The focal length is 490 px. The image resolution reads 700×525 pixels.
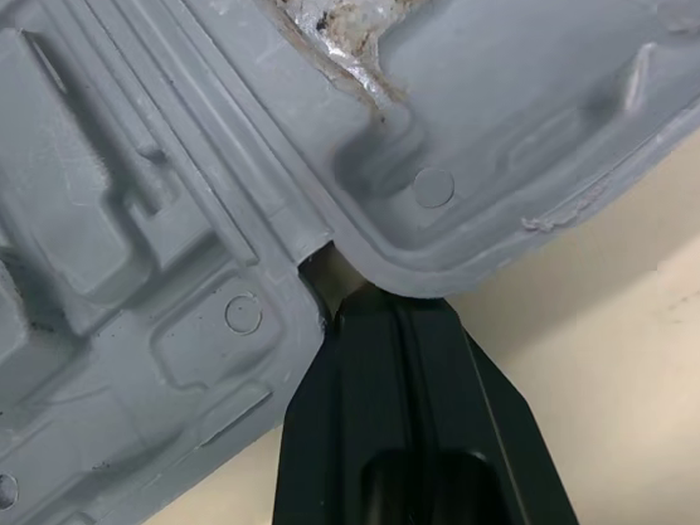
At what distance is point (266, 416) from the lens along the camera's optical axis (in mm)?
81

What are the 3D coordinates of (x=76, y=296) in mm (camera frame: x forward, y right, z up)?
(103, -58, -7)

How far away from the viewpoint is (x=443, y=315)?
0.080m

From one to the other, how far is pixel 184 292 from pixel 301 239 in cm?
2.8

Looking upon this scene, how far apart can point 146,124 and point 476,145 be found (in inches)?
2.54

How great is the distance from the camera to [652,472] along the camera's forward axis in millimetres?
88

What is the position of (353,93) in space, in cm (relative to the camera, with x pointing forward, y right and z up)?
(9.0, 0.1, 3.1)

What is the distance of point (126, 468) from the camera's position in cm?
9.5

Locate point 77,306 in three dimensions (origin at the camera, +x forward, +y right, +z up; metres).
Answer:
(0.102, -0.057, -0.009)

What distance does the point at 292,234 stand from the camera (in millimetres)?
86

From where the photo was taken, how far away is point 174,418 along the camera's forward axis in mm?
96

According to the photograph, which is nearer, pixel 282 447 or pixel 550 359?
pixel 282 447

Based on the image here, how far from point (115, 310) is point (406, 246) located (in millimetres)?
60

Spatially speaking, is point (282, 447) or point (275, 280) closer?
point (282, 447)

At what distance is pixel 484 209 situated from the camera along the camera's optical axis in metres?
0.085

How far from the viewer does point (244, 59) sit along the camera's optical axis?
0.093 m

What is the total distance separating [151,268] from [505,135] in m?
0.072

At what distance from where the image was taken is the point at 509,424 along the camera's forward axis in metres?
0.064

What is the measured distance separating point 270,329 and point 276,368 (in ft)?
0.050

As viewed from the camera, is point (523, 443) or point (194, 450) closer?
point (523, 443)
